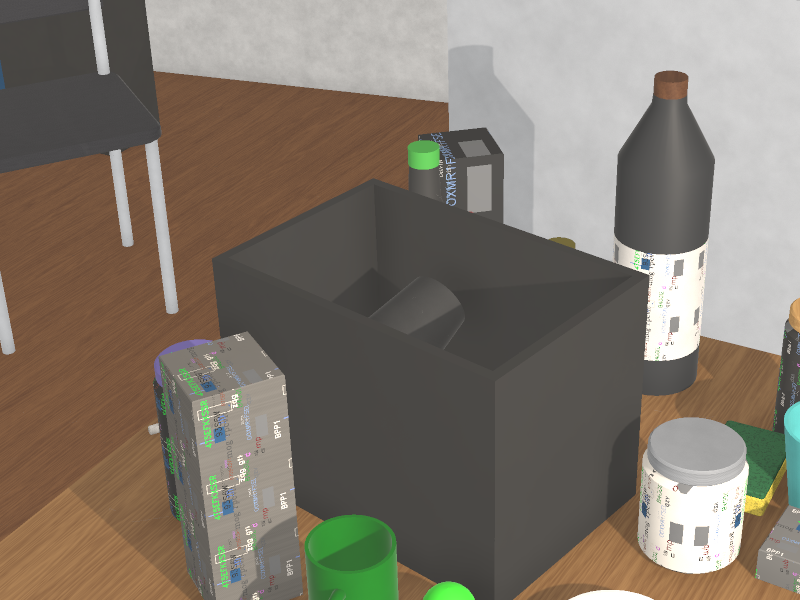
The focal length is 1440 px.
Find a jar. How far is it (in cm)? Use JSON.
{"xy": [693, 495], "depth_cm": 112.2}
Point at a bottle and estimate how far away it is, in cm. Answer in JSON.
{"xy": [667, 229], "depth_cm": 130.5}
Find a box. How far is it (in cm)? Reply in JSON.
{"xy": [233, 469], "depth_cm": 107.2}
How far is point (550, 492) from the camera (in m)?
1.140
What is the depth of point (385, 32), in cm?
436.5
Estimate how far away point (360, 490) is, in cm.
118.8
